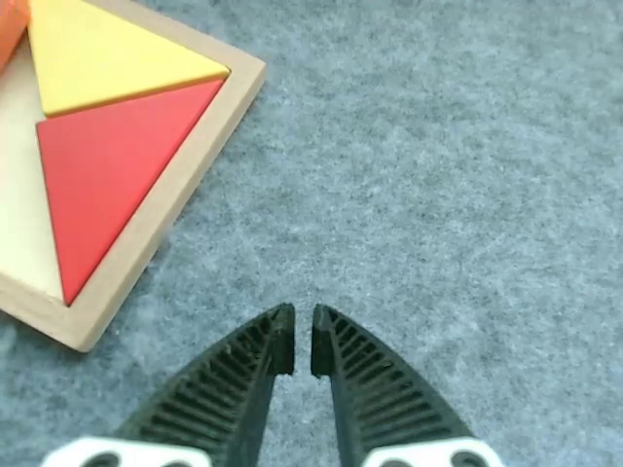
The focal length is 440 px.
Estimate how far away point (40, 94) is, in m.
0.159
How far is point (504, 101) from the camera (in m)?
0.182
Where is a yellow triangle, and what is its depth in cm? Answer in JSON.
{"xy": [95, 58], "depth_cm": 16.4}
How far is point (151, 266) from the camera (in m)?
0.152
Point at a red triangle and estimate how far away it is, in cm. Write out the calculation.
Pixel: (104, 155)
Opposite edges: (42, 121), (146, 193)
Apparent span = sqrt((146 - 42)^2 + (193 - 121)^2) = 126 px
Physical span: about 4.7 cm
Depth = focal length * physical span / apparent span = 440 * 4.7 / 126 = 16.4 cm
